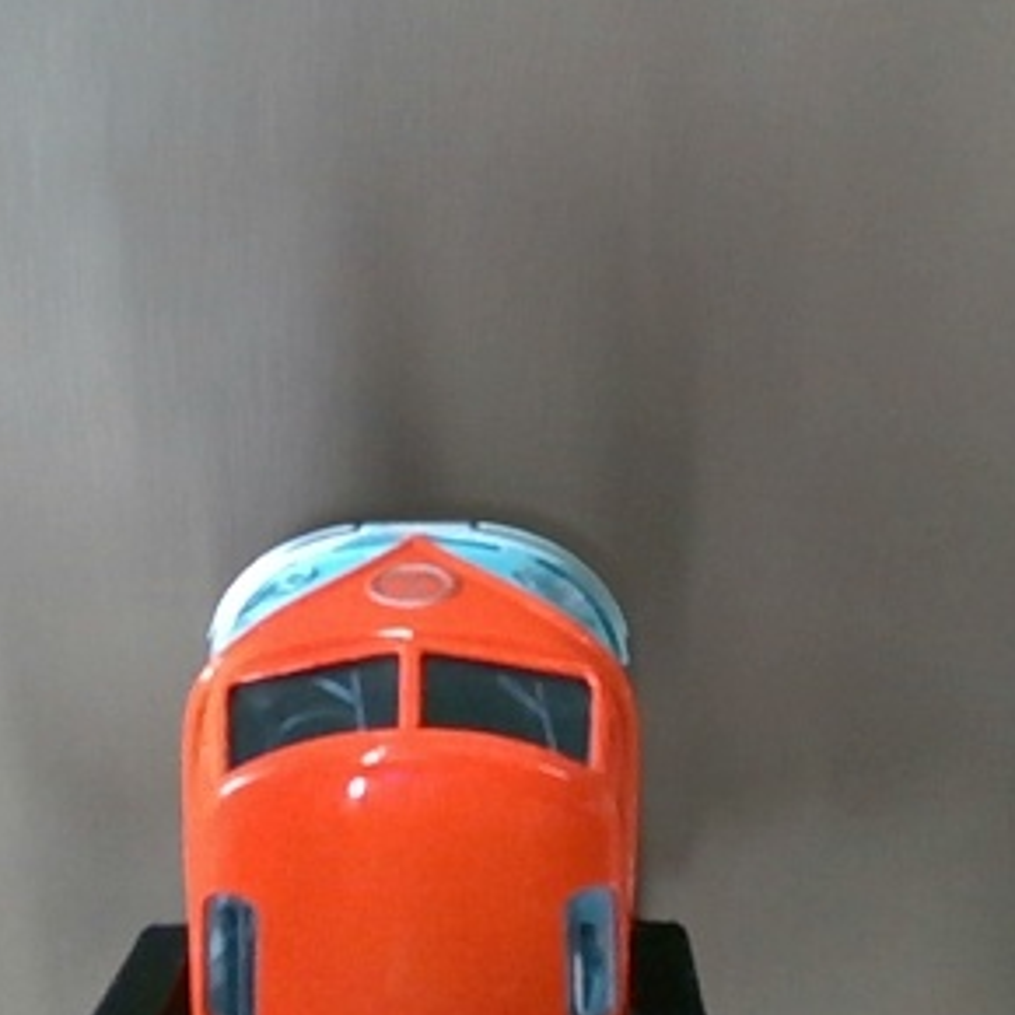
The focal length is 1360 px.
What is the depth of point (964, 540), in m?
0.179
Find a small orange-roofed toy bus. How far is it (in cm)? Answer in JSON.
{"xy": [407, 764], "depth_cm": 12.5}
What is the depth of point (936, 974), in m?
0.188
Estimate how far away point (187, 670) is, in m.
0.176
